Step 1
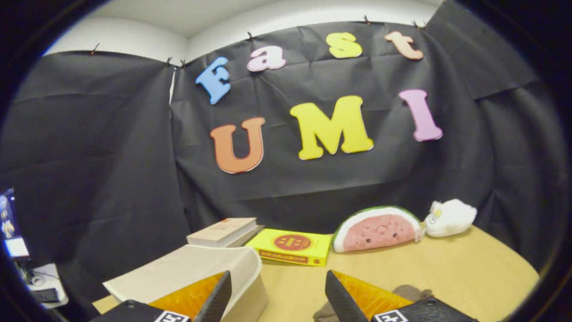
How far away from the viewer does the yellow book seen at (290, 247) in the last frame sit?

54.9 centimetres

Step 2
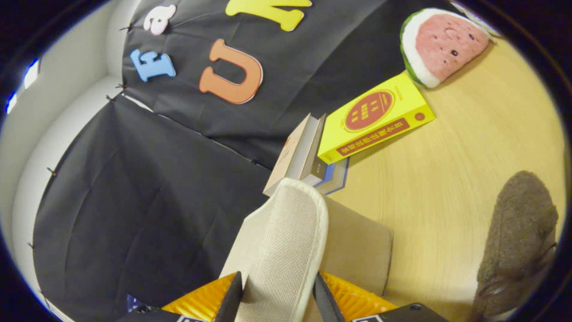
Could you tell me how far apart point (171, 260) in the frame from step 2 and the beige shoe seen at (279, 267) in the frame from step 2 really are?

99.8 centimetres

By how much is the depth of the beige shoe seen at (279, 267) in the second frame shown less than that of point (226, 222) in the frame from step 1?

66.1 centimetres

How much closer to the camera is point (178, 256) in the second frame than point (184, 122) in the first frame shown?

38.8 centimetres

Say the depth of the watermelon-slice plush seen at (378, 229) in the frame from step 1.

51.8 centimetres

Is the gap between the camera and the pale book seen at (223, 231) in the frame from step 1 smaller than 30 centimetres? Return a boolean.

false

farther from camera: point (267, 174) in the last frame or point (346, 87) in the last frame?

point (267, 174) in the last frame

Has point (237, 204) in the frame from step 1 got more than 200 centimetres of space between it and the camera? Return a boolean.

false

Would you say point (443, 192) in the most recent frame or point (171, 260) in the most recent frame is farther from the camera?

point (171, 260) in the most recent frame

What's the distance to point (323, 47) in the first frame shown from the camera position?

95.2 centimetres

